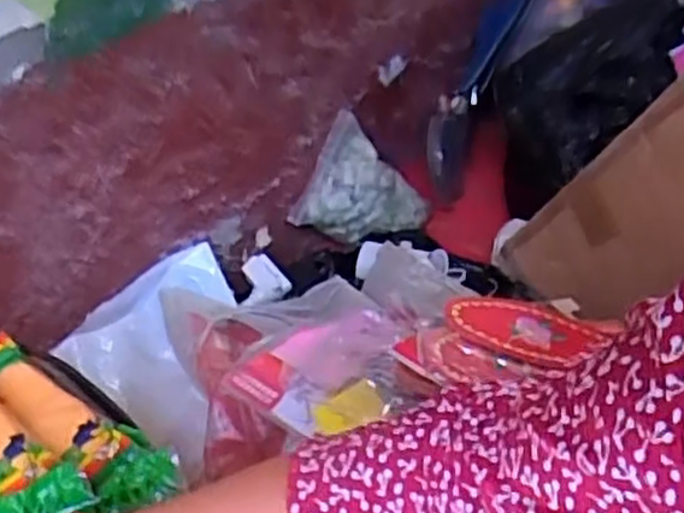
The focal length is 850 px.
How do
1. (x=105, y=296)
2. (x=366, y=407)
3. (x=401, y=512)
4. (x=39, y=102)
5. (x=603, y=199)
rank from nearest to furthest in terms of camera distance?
(x=401, y=512) → (x=366, y=407) → (x=603, y=199) → (x=39, y=102) → (x=105, y=296)

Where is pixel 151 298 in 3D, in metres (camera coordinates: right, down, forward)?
(-0.248, 0.055, 1.099)

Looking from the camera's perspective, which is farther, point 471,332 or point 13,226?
point 13,226

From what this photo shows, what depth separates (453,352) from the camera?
0.632 m

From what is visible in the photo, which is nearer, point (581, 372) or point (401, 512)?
point (581, 372)

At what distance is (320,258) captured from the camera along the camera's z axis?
4.274 feet

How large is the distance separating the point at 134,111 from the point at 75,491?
635mm

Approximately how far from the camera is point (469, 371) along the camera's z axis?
619 mm

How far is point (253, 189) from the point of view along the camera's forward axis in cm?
135.5

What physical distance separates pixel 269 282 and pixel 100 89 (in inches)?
14.76

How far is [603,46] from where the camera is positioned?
1.417 m

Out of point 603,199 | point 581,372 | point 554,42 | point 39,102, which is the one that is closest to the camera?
point 581,372

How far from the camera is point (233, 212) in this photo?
1332 mm

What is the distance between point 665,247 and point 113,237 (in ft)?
2.269

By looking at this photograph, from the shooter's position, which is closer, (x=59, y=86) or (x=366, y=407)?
(x=366, y=407)

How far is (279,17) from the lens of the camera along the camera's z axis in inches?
51.74

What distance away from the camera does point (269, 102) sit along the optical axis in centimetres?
136.9

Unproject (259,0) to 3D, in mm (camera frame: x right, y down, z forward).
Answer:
(-120, -370, 1246)

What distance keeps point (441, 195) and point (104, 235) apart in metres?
0.740

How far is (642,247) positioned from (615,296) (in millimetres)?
83

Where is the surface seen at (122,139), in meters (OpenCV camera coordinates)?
(-0.283, -0.150, 1.099)

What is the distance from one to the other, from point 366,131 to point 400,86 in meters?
0.154

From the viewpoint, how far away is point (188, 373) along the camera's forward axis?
1.024 meters
